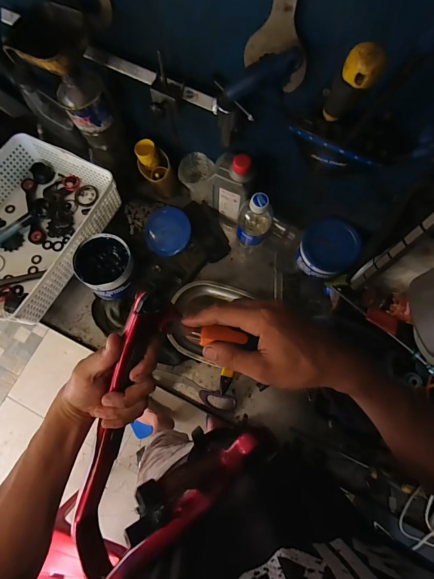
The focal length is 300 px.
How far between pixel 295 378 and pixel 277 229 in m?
0.440

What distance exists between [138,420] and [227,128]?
4.059ft

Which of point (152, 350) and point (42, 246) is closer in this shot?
point (152, 350)

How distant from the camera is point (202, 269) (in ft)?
2.072

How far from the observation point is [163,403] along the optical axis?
4.465 feet

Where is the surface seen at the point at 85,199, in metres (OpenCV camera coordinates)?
(-0.287, -0.196, 0.651)

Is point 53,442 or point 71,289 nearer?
point 53,442

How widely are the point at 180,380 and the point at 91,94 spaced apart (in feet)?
1.666

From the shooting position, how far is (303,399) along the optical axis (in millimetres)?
555

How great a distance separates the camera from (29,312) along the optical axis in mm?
522

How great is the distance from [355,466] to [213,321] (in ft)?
1.471

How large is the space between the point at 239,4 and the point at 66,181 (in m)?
0.483

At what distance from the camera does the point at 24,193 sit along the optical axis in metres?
0.646

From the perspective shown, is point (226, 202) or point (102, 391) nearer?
point (102, 391)

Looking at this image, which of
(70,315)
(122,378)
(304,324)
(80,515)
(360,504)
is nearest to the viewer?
(304,324)

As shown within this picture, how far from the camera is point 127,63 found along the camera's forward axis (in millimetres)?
439

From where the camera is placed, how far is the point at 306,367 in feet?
0.850

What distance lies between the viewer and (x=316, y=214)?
1.737 ft

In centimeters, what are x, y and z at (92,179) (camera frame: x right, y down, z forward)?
(-26.3, -23.3, 63.1)

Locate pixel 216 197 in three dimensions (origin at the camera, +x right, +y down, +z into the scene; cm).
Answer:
(0.0, -18.0, 58.0)

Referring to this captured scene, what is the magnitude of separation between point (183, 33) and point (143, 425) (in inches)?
52.61

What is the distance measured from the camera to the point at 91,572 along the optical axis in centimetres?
40.0

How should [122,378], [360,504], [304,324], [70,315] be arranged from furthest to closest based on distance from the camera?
[70,315], [360,504], [122,378], [304,324]
